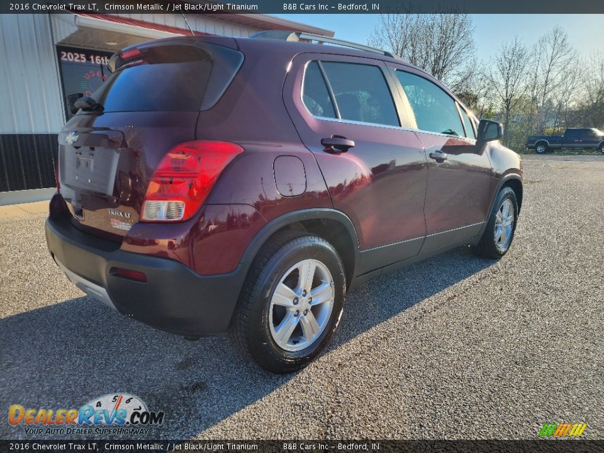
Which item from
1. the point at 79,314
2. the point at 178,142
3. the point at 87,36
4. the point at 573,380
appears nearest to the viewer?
the point at 178,142

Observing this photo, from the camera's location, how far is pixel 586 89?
40.0 metres

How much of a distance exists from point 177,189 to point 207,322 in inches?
26.4

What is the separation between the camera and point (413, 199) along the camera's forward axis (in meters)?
3.02

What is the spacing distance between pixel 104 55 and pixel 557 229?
373 inches

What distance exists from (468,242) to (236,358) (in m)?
2.57

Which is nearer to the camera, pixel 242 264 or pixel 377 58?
pixel 242 264

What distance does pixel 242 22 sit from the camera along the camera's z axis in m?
10.7

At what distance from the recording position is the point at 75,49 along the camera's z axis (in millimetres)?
8422

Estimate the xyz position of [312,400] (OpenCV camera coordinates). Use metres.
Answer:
(0.06, 0.93, 2.15)

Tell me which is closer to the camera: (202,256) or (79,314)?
(202,256)

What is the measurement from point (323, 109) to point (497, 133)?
7.26 feet

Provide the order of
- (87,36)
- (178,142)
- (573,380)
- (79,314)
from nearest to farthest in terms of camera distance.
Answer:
(178,142) → (573,380) → (79,314) → (87,36)

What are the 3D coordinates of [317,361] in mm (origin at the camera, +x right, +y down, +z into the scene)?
(96, 844, 2516)

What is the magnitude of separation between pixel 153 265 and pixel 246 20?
10.3 meters

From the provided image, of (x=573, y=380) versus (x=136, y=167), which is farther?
(x=573, y=380)

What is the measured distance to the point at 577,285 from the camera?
3746 millimetres

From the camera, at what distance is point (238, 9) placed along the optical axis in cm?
1008

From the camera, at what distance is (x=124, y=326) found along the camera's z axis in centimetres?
288

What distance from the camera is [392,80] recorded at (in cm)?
310

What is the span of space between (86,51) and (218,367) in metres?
8.71

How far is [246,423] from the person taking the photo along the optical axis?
6.50 feet

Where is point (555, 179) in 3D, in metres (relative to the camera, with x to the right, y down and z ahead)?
(8.12, -1.50, 12.90)
